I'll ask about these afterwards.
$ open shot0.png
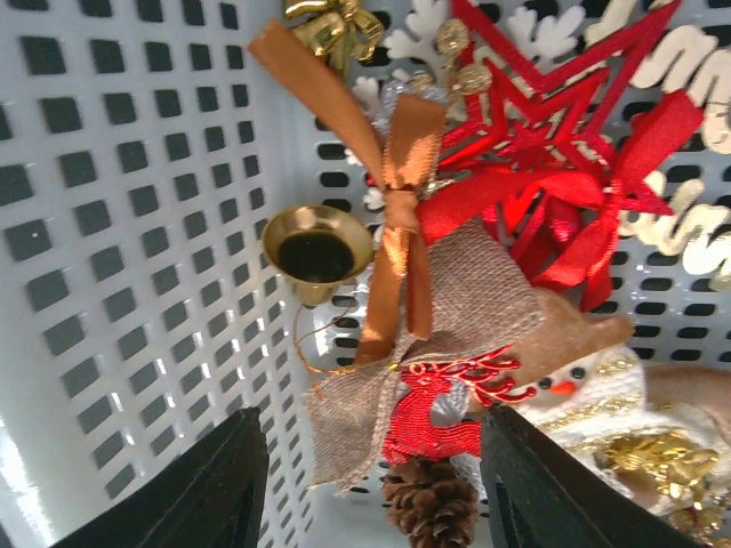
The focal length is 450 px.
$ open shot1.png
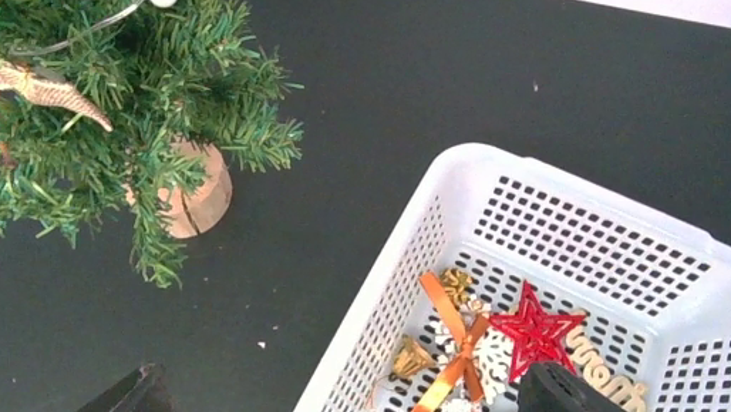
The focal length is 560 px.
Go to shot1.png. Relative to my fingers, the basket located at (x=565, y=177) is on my right.
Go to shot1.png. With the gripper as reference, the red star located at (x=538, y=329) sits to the right.
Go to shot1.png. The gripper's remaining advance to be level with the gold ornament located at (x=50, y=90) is seven inches.
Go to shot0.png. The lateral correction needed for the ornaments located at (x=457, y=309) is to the right.
